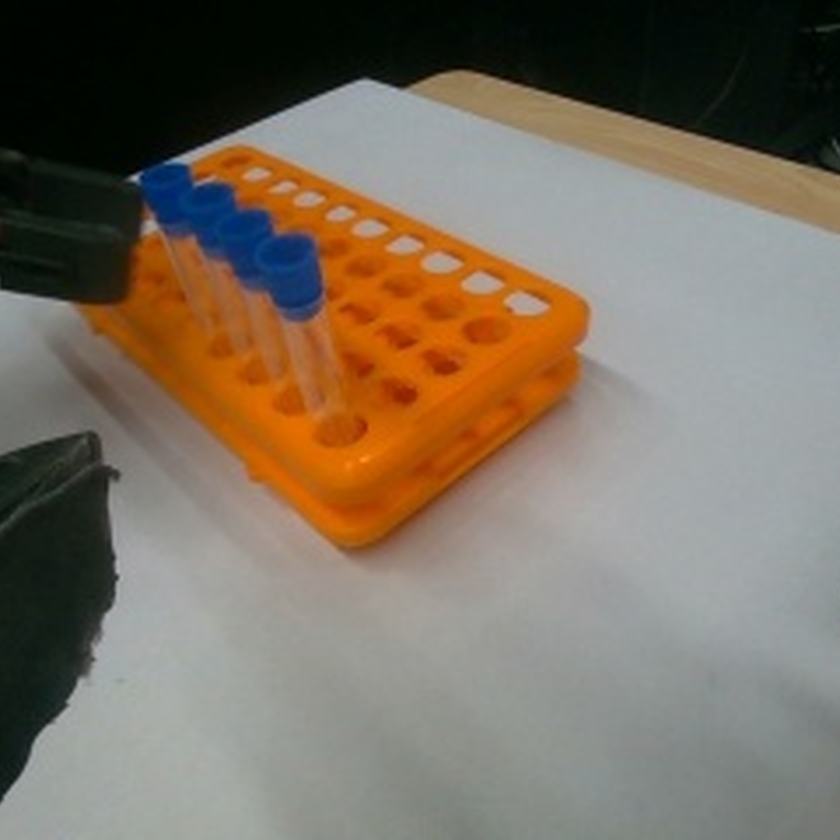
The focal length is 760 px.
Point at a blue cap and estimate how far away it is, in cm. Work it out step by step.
Pixel: (285, 253)
Opposite edges: (284, 234), (296, 321)
Apparent span = √((296 − 284)² + (321 − 234)²) = 88 px
Real span ≈ 2.3 cm
Distance from the camera = focal length × real span / apparent span = 760 × 2.3 / 88 = 19.9 cm
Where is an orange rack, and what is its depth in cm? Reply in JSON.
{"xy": [456, 330], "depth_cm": 27.4}
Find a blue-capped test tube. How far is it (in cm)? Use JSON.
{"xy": [169, 183], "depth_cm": 23.1}
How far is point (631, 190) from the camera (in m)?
0.43
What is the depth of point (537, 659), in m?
0.23
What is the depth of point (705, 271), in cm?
36.5
